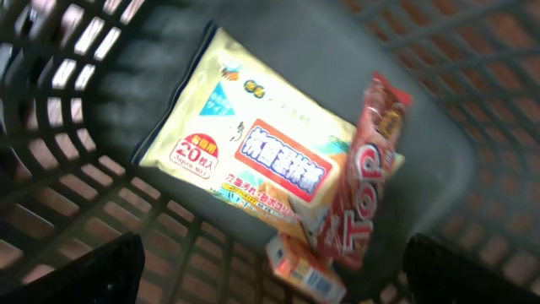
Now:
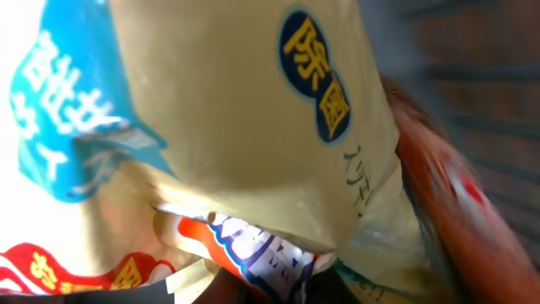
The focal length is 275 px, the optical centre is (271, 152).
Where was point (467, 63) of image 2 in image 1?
[402, 37]
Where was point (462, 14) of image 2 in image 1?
[387, 12]
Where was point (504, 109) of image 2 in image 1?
[431, 58]
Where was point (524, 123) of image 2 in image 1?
[444, 63]
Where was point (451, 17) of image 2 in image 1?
[383, 15]
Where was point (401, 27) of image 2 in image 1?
[364, 27]
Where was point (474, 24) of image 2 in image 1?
[394, 16]
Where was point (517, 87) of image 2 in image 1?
[428, 43]
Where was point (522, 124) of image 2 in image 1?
[443, 64]
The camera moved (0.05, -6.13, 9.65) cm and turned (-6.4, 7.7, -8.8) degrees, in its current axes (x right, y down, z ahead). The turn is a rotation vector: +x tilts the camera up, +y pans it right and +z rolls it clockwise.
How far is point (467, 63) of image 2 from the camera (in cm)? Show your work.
In image 1: (402, 37)
Lens distortion: small
With the camera's turn undone = (402, 37) rotated by (6.4, -7.7, 8.8) degrees = (382, 26)
Parallax in x = 382 - 467 = -85 px
Pixels from centre = 382 - 271 = 111 px
Depth = (focal length * move right - pixels from centre * move ahead) / parallax = (275 * 0.05 - 111 * 9.65) / (-85) = (13.75 - 1071.15) / (-85) = -1057.4 / (-85) = 12.4 cm
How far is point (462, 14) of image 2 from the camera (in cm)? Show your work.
In image 1: (387, 12)
Lens distortion: small
With the camera's turn undone = (387, 12) rotated by (6.4, -7.7, 8.8) degrees = (373, -3)
Parallax in x = 373 - 462 = -89 px
Pixels from centre = 373 - 271 = 102 px
Depth = (focal length * move right - pixels from centre * move ahead) / parallax = (275 * 0.05 - 102 * 9.65) / (-89) = (13.75 - 984.3) / (-89) = -970.55 / (-89) = 10.9 cm
